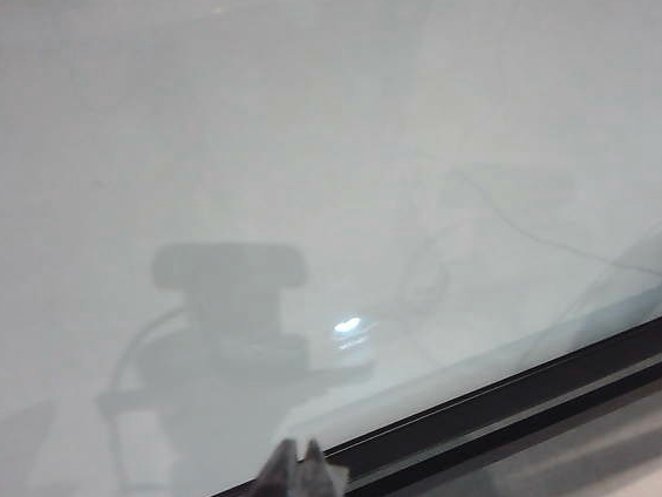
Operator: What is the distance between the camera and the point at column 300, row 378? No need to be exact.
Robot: Around 39 centimeters
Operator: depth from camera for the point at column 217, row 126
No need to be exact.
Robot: Around 25 centimeters
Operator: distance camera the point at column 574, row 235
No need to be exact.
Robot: Around 41 centimeters
